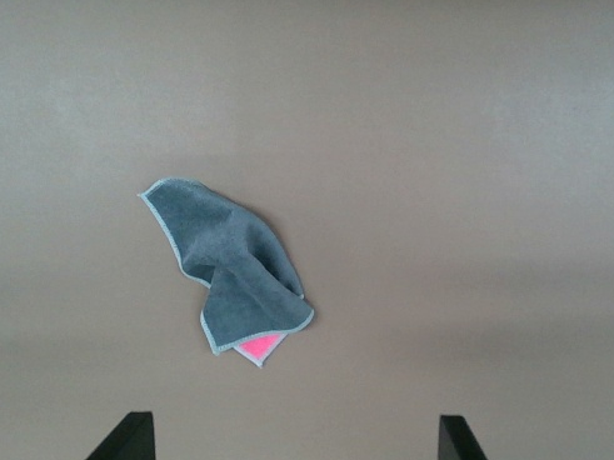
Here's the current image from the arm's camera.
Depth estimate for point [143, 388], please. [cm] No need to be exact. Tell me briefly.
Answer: Point [143, 388] appears at a camera distance of 60 centimetres.
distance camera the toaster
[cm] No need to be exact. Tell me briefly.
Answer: I can't tell, because I don't see any toaster.
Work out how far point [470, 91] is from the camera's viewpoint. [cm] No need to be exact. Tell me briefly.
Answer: The range from the camera to point [470, 91] is 54 centimetres.
